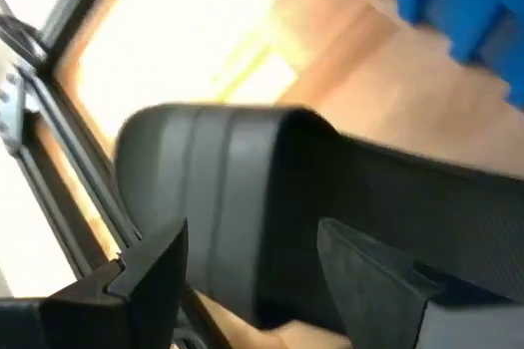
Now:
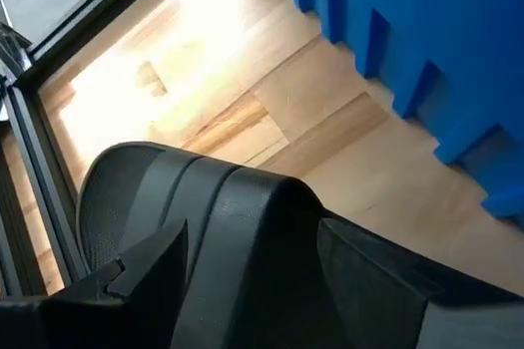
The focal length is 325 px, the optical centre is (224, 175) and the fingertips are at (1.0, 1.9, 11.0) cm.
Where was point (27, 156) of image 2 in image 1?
[61, 139]
